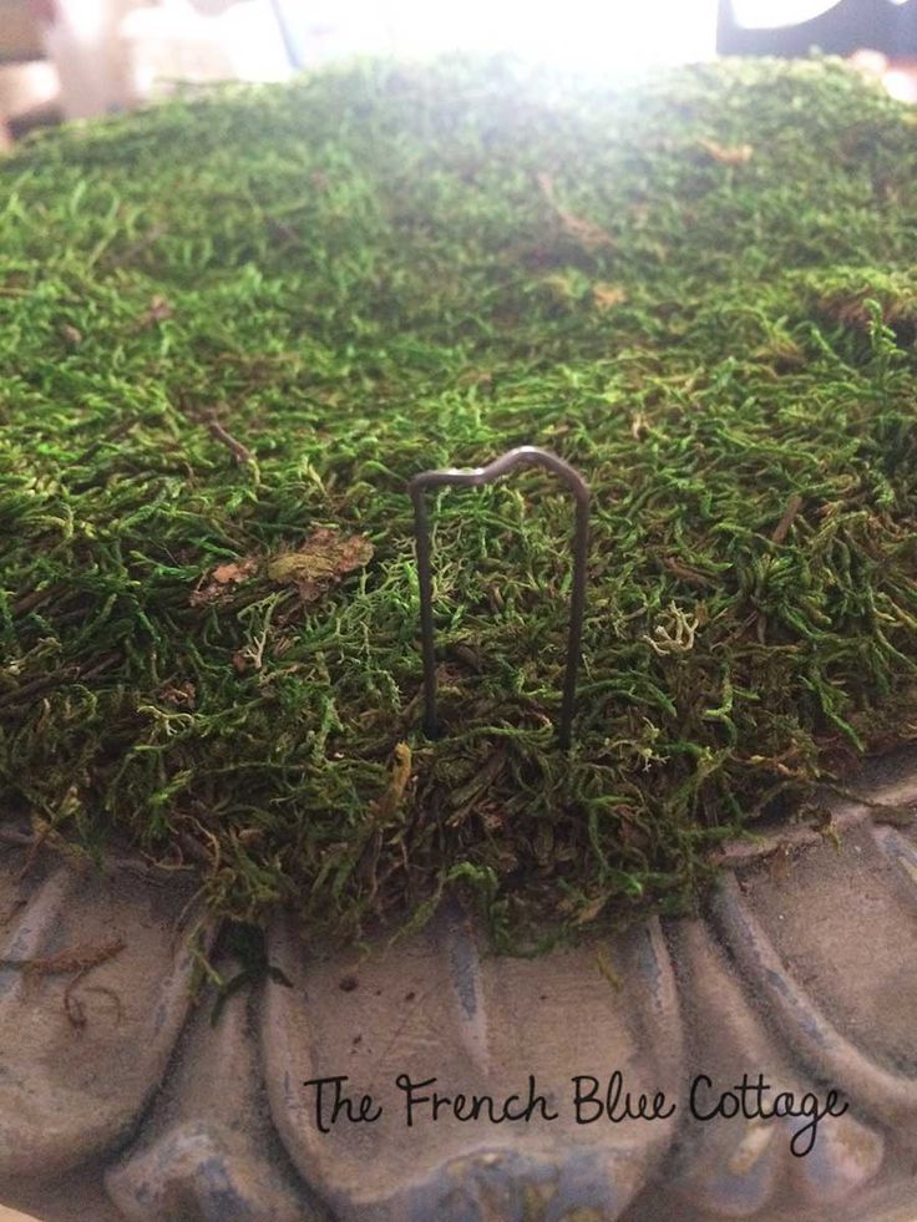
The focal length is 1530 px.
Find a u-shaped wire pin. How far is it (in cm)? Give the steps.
Location: (577, 568)
Opposite edges: (500, 456), (565, 750)
Span in the image = √((565 - 500)² + (750 - 456)²) = 301 px
Real span ≈ 3.5 cm
Depth = focal length × real span / span in the image = 1530 × 3.5 / 301 = 17.8 cm
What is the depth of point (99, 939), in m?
0.200
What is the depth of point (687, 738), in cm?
20.2
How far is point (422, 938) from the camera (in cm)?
19.6
